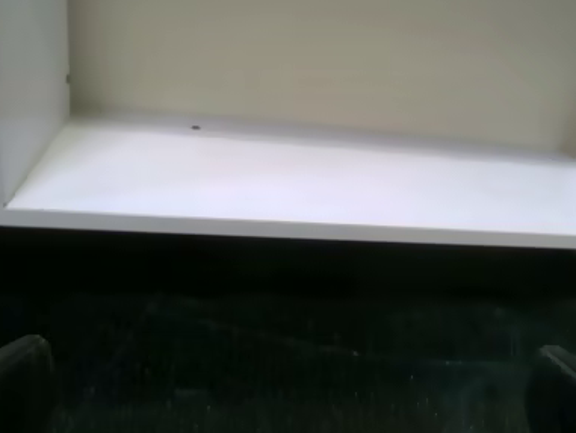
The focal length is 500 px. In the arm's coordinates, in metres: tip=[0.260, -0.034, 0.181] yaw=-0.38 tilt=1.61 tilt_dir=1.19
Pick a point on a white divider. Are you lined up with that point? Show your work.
White divider: at (14, 58)
Where the gripper would land if lowered vertically: below the image
Offset right in the image ≈ -0.171 m
Offset up in the image ≈ 0.223 m
Image right, in the arm's axes = (cos(yaw), sin(yaw)) = (cos(-0.38), sin(-0.38)) = (0.929, -0.371)
Image up, in the arm's axes = (-sin(yaw), cos(yaw)) = (0.371, 0.929)
Move = offset right · image right + offset up · image up = -0.171 · (0.929, -0.371) + 0.223 · (0.371, 0.929) = (-0.076, 0.271) m
Goal = tip + move = (0.260, -0.034) + (-0.076, 0.271) = (0.184, 0.237) m
Length of the move = √((-0.076)² + 0.271²) = 0.281 m
Lined up (within 0.02 m)? 0.281 ≥ 0.02, so no
